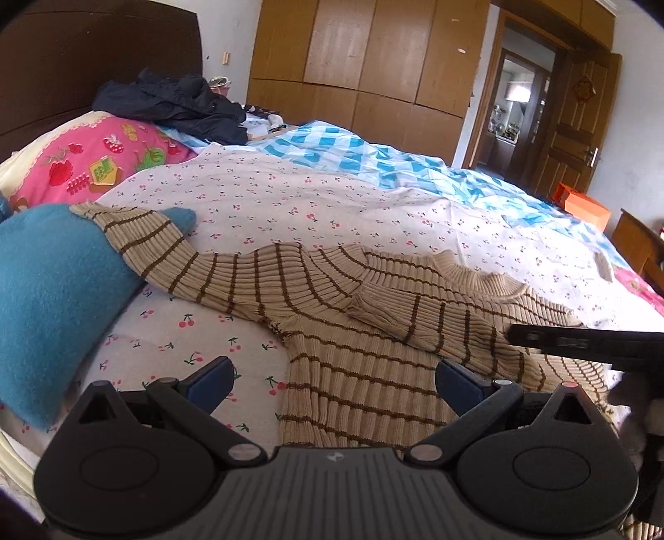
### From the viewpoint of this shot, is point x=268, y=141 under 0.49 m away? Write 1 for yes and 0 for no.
0

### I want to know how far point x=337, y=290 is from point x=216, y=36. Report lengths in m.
Roughly 1.879 m.

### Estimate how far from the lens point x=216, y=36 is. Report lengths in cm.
Roughly 126.1 cm.

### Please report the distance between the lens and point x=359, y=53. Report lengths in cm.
Roughly 174.9 cm.

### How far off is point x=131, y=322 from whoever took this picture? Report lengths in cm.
Roughly 23.7 cm.

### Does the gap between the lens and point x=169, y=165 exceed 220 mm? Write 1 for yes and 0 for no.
1

